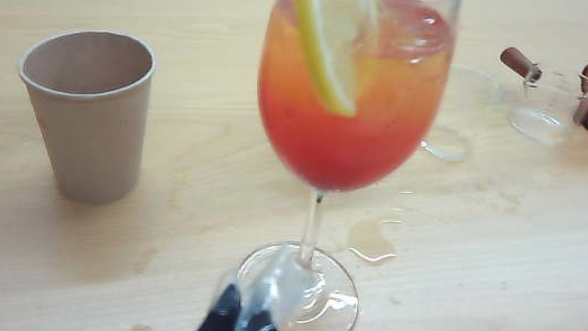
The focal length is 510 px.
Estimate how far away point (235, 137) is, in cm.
41.1
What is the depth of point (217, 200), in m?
0.351
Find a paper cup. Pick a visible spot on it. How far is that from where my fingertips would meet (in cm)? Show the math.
Where the fingertips would meet: at (241, 305), depth ≈ 9.5 cm
Paper cup: at (91, 111), depth ≈ 28.1 cm
Forward = object depth - fingertip depth = 28.1 - 9.5 = 18.6 cm
Right of the fingertips ≈ -10.1 cm
Down from the fingertips ≈ -3.2 cm
Total distance = √(forward² + right² + down²) = √(18.6² + (-10.1)² + (-3.2)²) = 21.4 cm
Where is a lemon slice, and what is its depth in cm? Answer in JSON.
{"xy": [332, 21], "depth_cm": 16.2}
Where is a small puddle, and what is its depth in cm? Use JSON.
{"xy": [371, 237], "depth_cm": 34.4}
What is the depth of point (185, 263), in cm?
30.5
